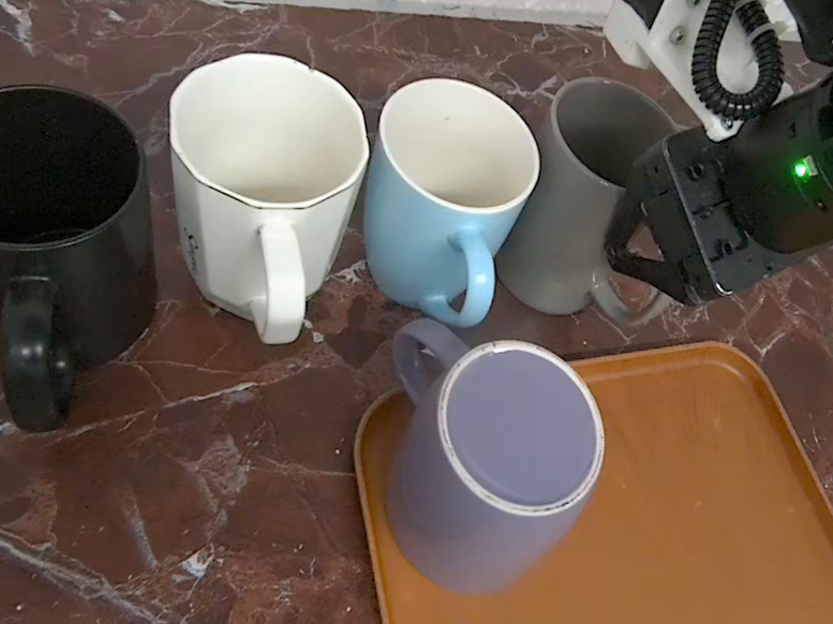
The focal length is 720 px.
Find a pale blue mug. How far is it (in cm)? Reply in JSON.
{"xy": [456, 147], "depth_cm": 40.1}
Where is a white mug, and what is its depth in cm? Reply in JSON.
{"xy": [263, 124], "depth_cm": 35.5}
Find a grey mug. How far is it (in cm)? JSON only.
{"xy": [606, 120], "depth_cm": 42.1}
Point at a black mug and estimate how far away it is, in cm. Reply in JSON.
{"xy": [34, 201], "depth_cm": 34.8}
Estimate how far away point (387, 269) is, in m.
0.394
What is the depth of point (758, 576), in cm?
39.7
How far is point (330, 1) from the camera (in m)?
0.576
